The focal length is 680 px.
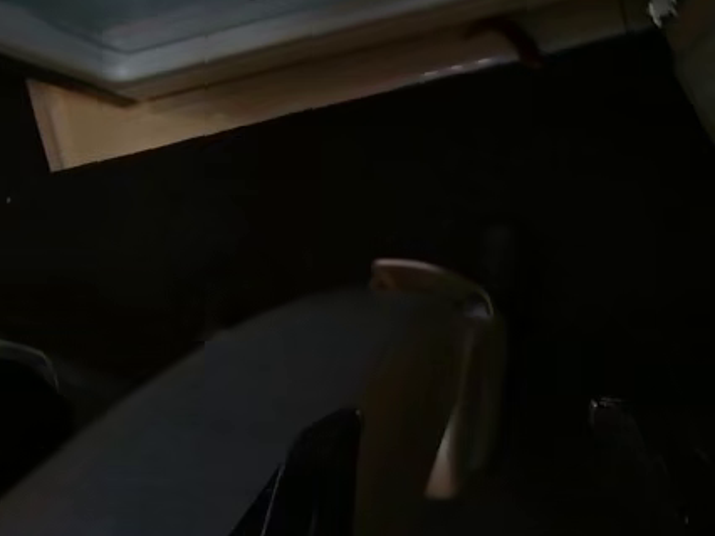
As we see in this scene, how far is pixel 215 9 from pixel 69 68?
13.2 cm

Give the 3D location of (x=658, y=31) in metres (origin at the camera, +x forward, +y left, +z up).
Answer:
(0.543, -0.246, 0.194)

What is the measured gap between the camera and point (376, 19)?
1.724 feet

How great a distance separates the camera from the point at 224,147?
68.3 centimetres

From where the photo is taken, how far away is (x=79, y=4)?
19.27 inches

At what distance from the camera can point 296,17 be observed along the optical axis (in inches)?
20.36

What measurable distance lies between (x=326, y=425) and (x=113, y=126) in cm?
68.3

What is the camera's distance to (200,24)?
53.4cm

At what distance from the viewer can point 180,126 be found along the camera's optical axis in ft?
2.276

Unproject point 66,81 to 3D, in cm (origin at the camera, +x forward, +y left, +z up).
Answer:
(58.4, 23.5, 15.1)

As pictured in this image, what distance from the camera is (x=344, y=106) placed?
63.9 centimetres

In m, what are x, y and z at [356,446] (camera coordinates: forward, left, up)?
(0.102, 0.000, -0.027)

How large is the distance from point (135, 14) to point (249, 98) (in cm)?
16.4

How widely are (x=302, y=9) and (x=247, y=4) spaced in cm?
3.9

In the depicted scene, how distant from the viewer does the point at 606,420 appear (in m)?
0.101

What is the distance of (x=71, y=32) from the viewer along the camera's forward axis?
0.532 metres
